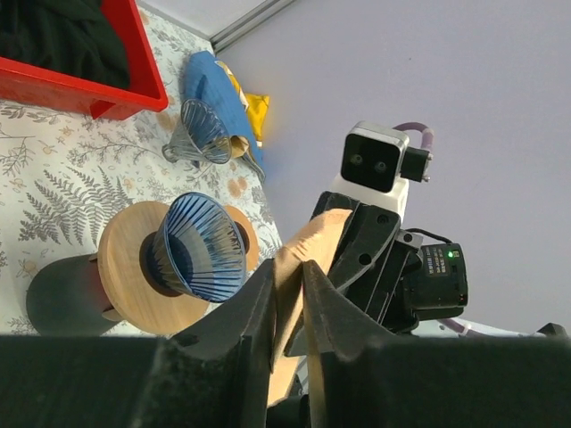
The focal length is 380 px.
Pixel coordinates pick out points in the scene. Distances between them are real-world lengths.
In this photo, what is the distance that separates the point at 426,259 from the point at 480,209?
0.493m

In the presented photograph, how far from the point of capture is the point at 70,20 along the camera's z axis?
0.438 meters

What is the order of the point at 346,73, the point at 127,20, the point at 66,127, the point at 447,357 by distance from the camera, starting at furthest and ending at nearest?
the point at 346,73, the point at 127,20, the point at 66,127, the point at 447,357

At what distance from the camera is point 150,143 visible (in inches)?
23.49

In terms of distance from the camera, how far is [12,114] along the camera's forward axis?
1.389ft

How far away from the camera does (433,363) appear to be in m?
0.032

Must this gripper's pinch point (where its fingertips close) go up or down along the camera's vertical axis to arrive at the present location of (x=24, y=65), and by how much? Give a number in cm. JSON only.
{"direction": "up", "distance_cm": 16.1}

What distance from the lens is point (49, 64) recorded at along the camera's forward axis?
410mm

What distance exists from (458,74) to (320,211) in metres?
0.623

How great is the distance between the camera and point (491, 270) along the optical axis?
0.735 m

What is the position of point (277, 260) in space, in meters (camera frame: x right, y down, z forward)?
(-0.003, 0.017, 0.135)

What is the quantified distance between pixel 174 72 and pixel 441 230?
0.605 meters

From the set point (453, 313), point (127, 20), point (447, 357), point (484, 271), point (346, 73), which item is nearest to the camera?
point (447, 357)

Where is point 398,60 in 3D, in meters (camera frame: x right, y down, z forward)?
(0.233, -0.317, 0.784)

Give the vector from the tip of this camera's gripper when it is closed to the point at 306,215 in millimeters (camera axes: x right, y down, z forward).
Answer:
(48, -17, 749)

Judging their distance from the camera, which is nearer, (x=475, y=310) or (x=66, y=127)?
(x=66, y=127)

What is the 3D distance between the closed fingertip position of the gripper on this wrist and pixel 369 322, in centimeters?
6.6

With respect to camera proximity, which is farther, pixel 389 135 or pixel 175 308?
pixel 175 308

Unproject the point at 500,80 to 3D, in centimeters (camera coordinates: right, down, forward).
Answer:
(40.6, -25.1, 70.7)

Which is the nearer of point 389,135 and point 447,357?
point 447,357

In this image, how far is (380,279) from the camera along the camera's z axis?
0.258 m

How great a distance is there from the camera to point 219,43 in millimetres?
933

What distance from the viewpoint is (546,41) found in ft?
2.200

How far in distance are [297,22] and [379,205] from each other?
0.726 meters

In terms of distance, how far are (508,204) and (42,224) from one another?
0.747 meters

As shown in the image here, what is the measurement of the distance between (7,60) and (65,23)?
0.104m

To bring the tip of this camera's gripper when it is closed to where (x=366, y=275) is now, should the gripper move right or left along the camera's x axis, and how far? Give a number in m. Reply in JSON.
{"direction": "right", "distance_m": 0.051}
